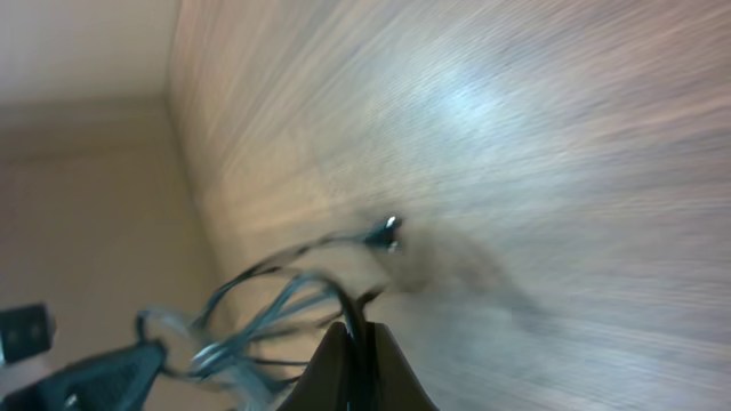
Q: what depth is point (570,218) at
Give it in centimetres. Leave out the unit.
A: 17.7
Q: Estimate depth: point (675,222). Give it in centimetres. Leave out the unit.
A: 14.4
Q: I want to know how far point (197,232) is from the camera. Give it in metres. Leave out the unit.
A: 0.904
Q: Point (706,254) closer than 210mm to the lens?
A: Yes.
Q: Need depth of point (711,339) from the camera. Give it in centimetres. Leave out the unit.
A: 14.5
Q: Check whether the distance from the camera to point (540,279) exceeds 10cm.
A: Yes.
